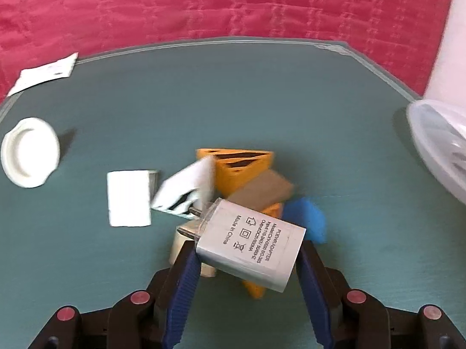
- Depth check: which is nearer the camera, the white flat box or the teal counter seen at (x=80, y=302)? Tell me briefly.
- Going with the teal counter.
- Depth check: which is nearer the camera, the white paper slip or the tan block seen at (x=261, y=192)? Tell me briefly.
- Going with the tan block.
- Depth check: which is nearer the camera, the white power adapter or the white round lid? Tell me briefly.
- Going with the white power adapter.
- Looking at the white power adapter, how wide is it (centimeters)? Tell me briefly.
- Best guess: 4.2 cm.
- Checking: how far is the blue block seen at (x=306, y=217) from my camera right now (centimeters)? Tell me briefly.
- Its depth is about 17.9 cm.
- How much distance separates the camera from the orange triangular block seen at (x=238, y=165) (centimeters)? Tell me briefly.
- The depth is 19.0 cm.
